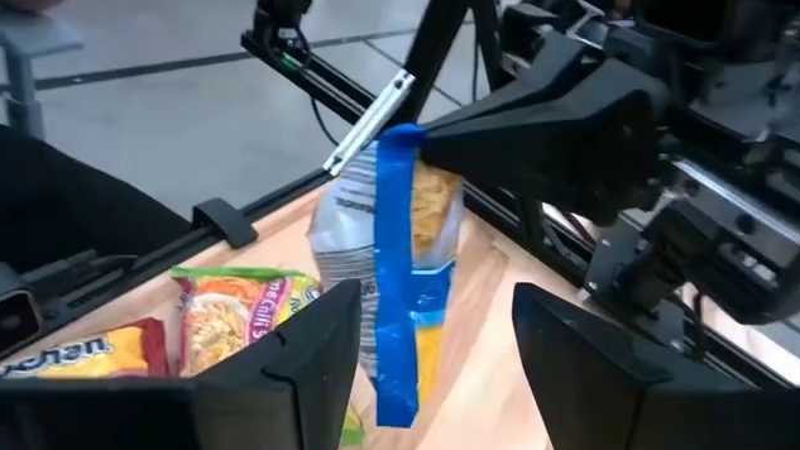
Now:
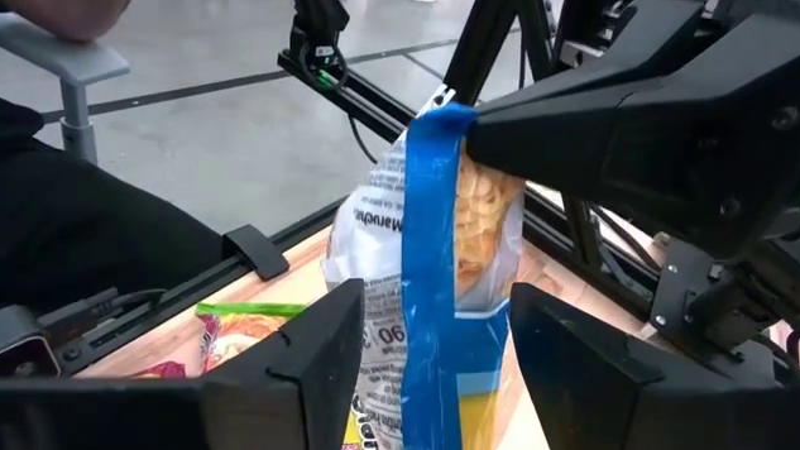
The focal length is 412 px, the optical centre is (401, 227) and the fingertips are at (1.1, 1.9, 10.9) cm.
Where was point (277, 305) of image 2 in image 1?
[249, 268]
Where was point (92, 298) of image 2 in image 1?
[72, 259]
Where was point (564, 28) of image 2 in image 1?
[503, 38]
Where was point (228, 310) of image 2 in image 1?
[202, 272]
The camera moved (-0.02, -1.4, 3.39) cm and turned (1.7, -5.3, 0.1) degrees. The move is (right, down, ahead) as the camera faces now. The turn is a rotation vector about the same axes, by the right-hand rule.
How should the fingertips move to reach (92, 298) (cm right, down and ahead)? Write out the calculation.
Match in image 1: (72, 259)
Lens distortion: small
Corrected for the turn = (72, 259) rotated by (-1.7, 5.3, -0.1) degrees = (130, 269)
Disparity in x = 130 - 92 = 38 px
Pixels from centre = 130 - 401 = -271 px
Depth = (focal length × move right - pixels from centre × move ahead) / disparity = (412 × (-0.02) - (-271) × 3.39) / 38 = (-8.24 - (-918.69)) / 38 = 910.45 / 38 = 24.0 cm
Right of the camera ≈ -18.2 cm
Down from the camera ≈ 4.2 cm
From the fingertips = (right, down, depth) - fingertips = (-18.2, 4.2, 24.0) - (1.1, 1.9, 10.9) = (-19.3, 2.3, 13.1) cm
Is that point where the fingertips would close? no
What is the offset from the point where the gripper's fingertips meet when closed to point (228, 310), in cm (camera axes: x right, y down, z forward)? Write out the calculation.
Match in image 1: (202, 272)
Lens distortion: small
Corrected for the turn = (202, 272) rotated by (-1.7, 5.3, -0.1) degrees = (247, 283)
Disparity in y = 283 - 310 = -27 px
Pixels from centre = 283 - 227 = 56 px
Depth = (focal length × move down - pixels from centre × move ahead) / disparity = (412 × (-1.4) - 56 × 3.39) / (-27) = (-576.8 - 189.84) / (-27) = -766.64 / (-27) = 28.4 cm
Right of the camera = (x - centre x) × depth / focal length = (228 - 401) × 28.4 / 412 = -11.9 cm
Down from the camera = (y - centre y) × depth / focal length = (310 - 227) × 28.4 / 412 = 5.7 cm
From the fingertips = (right, down, depth) - fingertips = (-11.9, 5.7, 28.4) - (1.1, 1.9, 10.9) = (-13.0, 3.8, 17.5) cm
Is that point where the fingertips would close? no
